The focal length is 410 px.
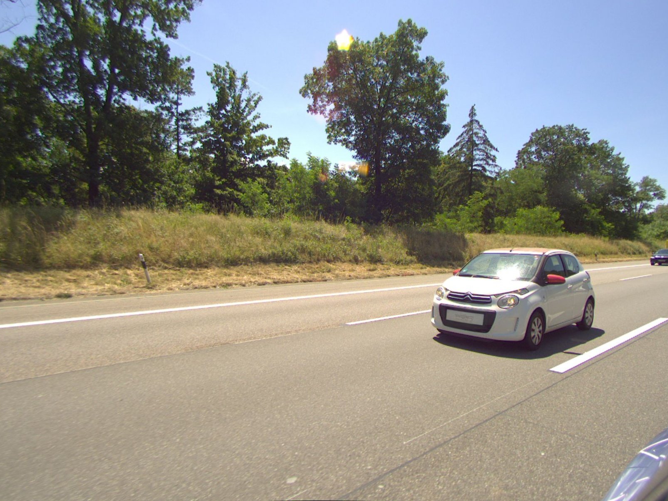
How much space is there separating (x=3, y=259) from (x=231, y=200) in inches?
673

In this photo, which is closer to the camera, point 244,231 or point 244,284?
point 244,284

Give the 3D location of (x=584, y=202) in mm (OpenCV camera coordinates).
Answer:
(40714, -7467, 68686)

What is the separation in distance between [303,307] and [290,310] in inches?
22.5

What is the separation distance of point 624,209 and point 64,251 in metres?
93.5

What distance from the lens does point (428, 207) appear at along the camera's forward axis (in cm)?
3517

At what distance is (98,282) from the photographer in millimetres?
12599

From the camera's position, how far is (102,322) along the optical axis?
25.8 ft

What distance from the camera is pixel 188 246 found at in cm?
1610

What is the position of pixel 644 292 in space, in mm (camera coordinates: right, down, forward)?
(9954, 1283, 13642)

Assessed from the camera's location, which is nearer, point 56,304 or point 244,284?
point 56,304

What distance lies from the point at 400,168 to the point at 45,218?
1087 inches

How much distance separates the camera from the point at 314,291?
13.3 metres

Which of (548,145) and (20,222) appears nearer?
(20,222)

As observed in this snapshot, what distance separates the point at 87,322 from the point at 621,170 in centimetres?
8574

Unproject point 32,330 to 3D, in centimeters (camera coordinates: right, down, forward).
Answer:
(-520, 133, 699)

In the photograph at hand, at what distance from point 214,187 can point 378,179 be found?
12.5m

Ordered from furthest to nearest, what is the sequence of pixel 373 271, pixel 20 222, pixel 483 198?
pixel 483 198
pixel 373 271
pixel 20 222

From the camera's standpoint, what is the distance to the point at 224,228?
18.2m

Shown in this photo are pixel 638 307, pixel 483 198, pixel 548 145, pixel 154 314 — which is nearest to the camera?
pixel 154 314

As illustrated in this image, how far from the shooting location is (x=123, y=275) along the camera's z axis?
44.3ft

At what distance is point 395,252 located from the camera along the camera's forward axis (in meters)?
23.4

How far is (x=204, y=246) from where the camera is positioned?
16.5 meters
